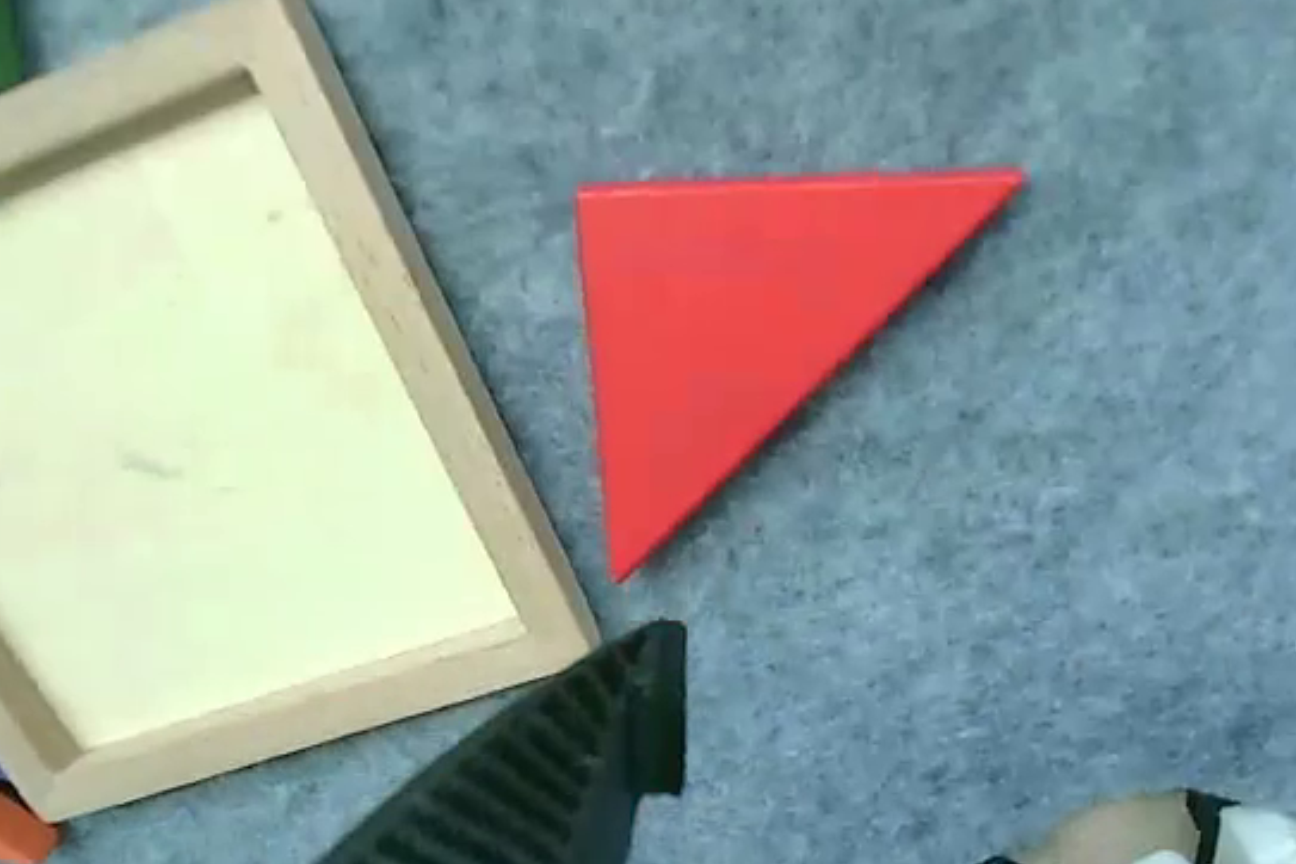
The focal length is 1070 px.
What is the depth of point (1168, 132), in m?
0.162
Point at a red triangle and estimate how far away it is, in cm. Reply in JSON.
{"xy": [733, 292], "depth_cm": 16.6}
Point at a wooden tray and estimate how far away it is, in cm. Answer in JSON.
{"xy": [256, 531], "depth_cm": 19.3}
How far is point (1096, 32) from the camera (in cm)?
15.8
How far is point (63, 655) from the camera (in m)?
0.202
